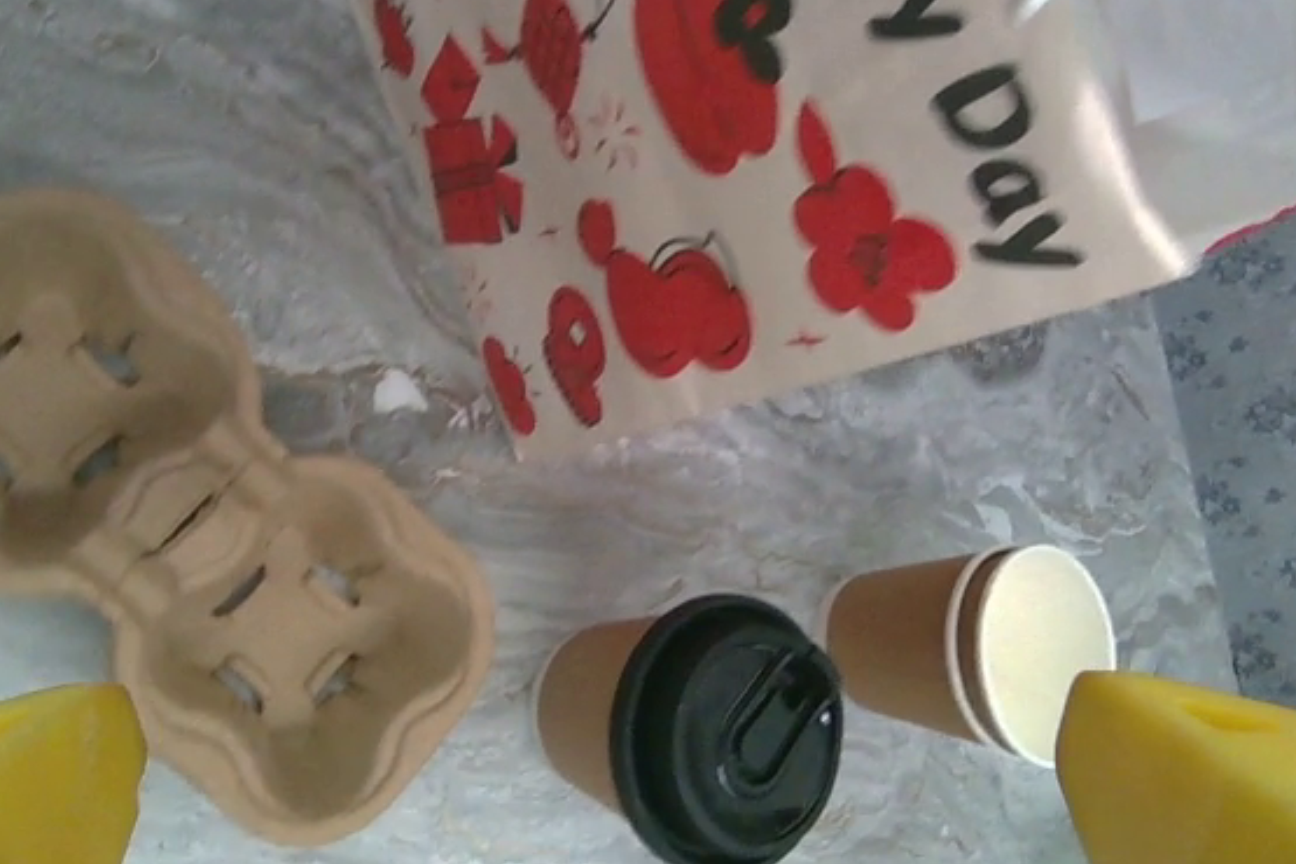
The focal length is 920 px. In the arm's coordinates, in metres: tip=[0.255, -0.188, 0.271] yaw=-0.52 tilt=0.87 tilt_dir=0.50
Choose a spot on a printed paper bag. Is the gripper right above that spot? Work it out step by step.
Printed paper bag: at (743, 148)
Spot straight below the gripper: (202, 660)
Error right in the image ≈ 0.086 m
Error up in the image ≈ 0.123 m
Image right, in the arm's axes = (cos(yaw), sin(yaw)) = (cos(-0.52), sin(-0.52)) = (0.868, -0.497)
Image up, in the arm's axes = (-sin(yaw), cos(yaw)) = (0.497, 0.868)
Move = error right × image right + error up × image up = 0.086 × (0.868, -0.497) + 0.123 × (0.497, 0.868) = (0.136, 0.064) m
Goal = tip + move = (0.255, -0.188) + (0.136, 0.064) = (0.391, -0.124) m
Distance to move = √(0.136² + 0.064²) = 0.150 m
Lined up (within 0.02 m)? 0.150 ≥ 0.02, so no
